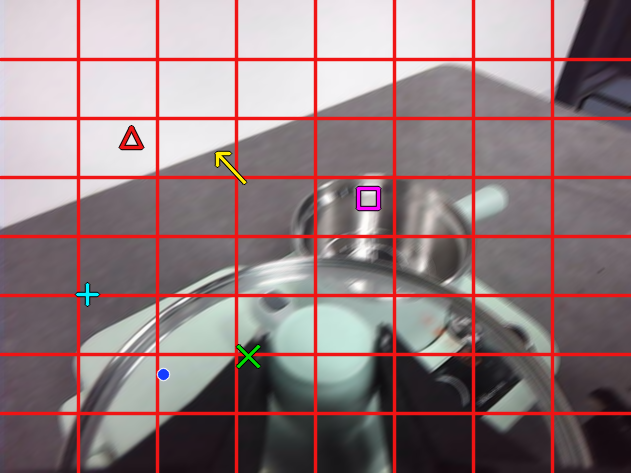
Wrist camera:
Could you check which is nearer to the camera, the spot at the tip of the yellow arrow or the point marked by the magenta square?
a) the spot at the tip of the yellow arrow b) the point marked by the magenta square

b) the point marked by the magenta square

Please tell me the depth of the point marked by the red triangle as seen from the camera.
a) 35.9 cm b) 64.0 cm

b) 64.0 cm

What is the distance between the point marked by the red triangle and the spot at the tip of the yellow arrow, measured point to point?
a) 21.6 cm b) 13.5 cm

b) 13.5 cm

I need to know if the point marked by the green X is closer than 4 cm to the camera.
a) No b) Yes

a) No

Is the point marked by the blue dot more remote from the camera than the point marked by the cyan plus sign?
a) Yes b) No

b) No

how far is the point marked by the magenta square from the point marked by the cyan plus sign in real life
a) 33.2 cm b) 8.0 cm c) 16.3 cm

a) 33.2 cm

